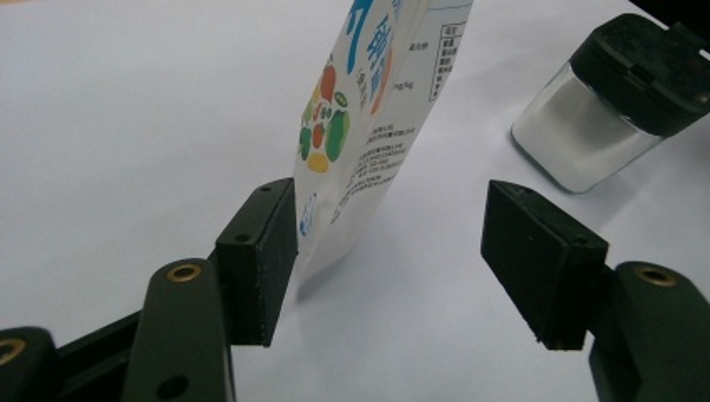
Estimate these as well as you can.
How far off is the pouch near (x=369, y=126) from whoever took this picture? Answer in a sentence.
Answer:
The pouch near (x=369, y=126) lies at roughly 12.0 cm from the camera.
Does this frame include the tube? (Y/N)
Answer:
N
